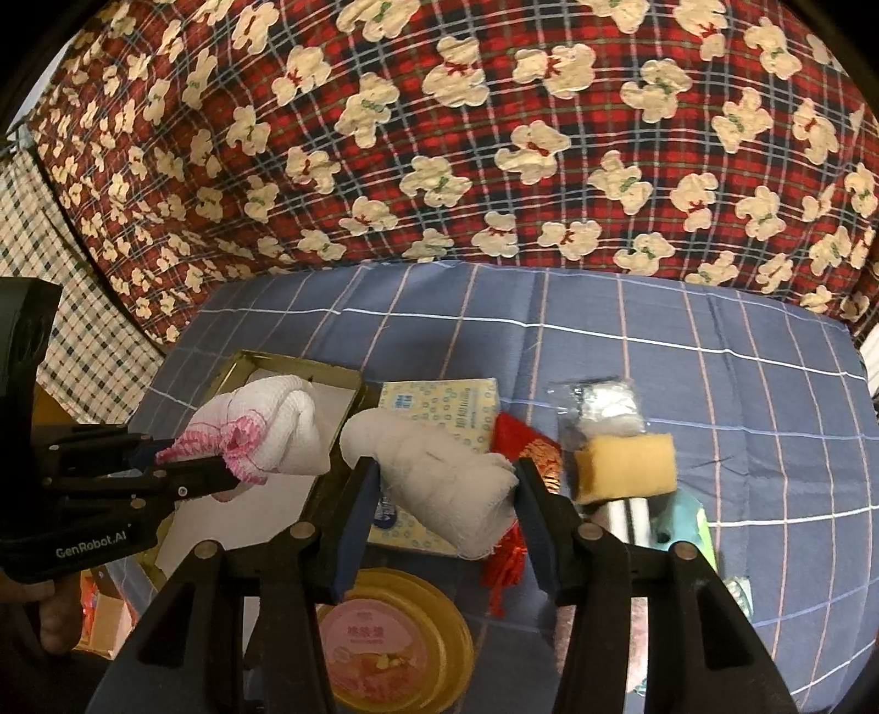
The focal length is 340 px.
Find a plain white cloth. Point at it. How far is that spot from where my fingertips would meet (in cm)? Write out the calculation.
Where the fingertips would meet: at (446, 470), depth ≈ 12.9 cm
Plain white cloth: at (456, 489), depth ≈ 10.0 cm
Ahead = object depth - fingertip depth = 10.0 - 12.9 = -2.9 cm
Right of the fingertips ≈ 0.3 cm
Down from the fingertips ≈ -0.2 cm
Total distance = √(ahead² + right² + down²) = √((-2.9)² + 0.3² + (-0.2)²) = 2.9 cm
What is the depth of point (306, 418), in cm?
14.3
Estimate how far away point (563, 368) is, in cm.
30.5
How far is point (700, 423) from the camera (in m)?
0.240
